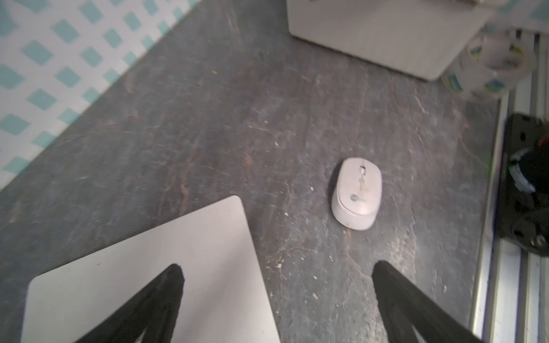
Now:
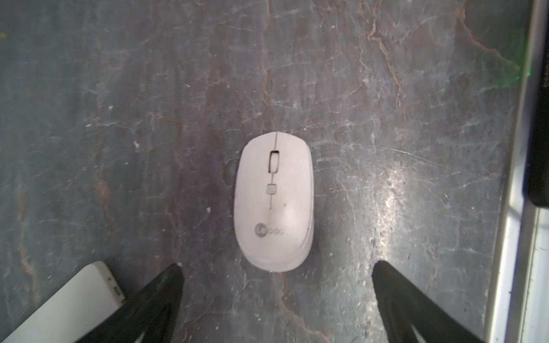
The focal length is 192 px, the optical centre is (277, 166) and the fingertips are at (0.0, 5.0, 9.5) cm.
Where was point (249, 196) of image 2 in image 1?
[347, 181]
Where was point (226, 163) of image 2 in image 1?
[327, 168]
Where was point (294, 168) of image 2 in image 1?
[373, 176]
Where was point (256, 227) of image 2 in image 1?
[351, 195]
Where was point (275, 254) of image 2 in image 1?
[359, 212]
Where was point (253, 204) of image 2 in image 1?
[350, 185]
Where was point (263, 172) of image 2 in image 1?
[357, 172]
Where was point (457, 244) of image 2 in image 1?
[456, 245]
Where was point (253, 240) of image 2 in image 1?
[348, 201]
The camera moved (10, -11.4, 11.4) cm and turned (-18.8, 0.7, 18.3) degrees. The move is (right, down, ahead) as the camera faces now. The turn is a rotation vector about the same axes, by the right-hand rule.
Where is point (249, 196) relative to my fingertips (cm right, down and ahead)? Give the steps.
Match in image 1: (347, 181)
Lens distortion: small
With the camera's turn undone = (347, 181) rotated by (18.8, -0.7, -18.3) degrees = (339, 94)
Parallax in y = 94 - 196 = -102 px
Pixels from centre = 94 - 166 = -72 px
Depth = (focal length * move down - pixels from centre * move ahead) / parallax = (192 * (-11.4) - (-72) * 11.4) / (-102) = (-2188.8 - (-820.8)) / (-102) = -1368 / (-102) = 13.4 cm
Right of the camera = (x - centre x) * depth / focal length = (249 - 277) * 13.4 / 192 = -2.0 cm
Down from the camera = (y - centre y) * depth / focal length = (196 - 166) * 13.4 / 192 = 2.1 cm
Offset = (right, down, depth) - fingertips = (-2.0, 2.1, 13.4) - (0.0, 5.0, 9.5) = (-2.0, -2.9, 3.9) cm
Between the fingers? no
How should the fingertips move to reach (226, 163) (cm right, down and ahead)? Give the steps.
Match in image 1: (327, 168)
Lens distortion: small
With the camera's turn undone = (327, 168) rotated by (18.8, -0.7, -18.3) degrees = (315, 87)
Parallax in x = 315 - 226 = 89 px
Pixels from centre = 315 - 277 = 38 px
Depth = (focal length * move right - pixels from centre * move ahead) / parallax = (192 * 10 - 38 * 11.4) / 89 = (1920 - 433.2) / 89 = 1486.8 / 89 = 16.7 cm
Right of the camera = (x - centre x) * depth / focal length = (226 - 277) * 16.7 / 192 = -4.4 cm
Down from the camera = (y - centre y) * depth / focal length = (163 - 166) * 16.7 / 192 = -0.3 cm
Offset = (right, down, depth) - fingertips = (-4.4, -0.3, 16.7) - (0.0, 5.0, 9.5) = (-4.4, -5.3, 7.2) cm
Between the fingers? no
